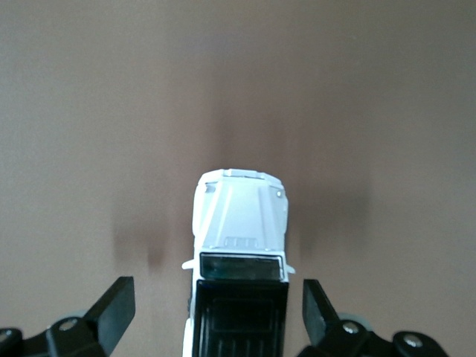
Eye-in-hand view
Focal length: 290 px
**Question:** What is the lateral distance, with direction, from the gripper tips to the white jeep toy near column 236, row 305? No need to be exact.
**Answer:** right 9 millimeters

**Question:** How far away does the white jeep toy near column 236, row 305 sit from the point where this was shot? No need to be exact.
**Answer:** about 131 millimeters

